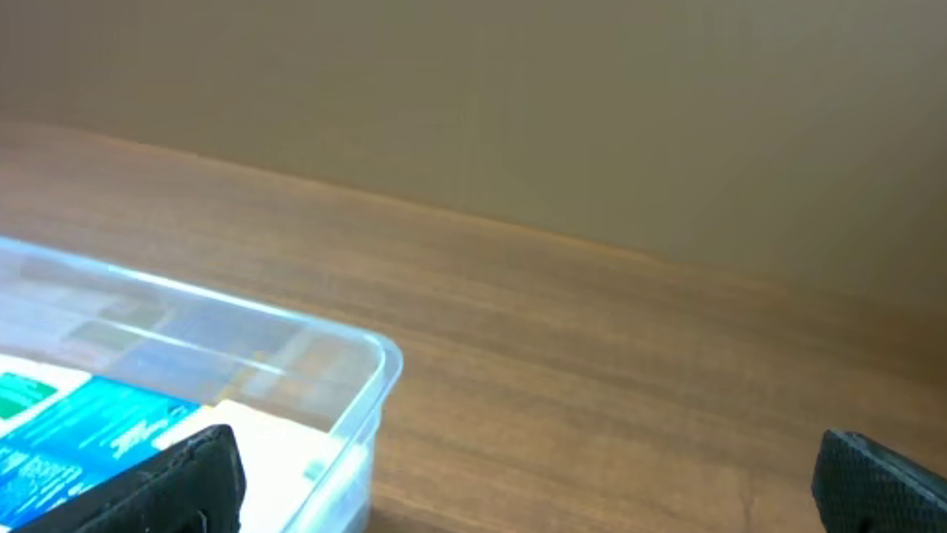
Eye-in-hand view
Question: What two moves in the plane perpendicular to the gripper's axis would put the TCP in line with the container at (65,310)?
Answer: Left by 251 mm and down by 91 mm.

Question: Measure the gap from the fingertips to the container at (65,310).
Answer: About 327 mm.

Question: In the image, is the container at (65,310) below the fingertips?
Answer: No.

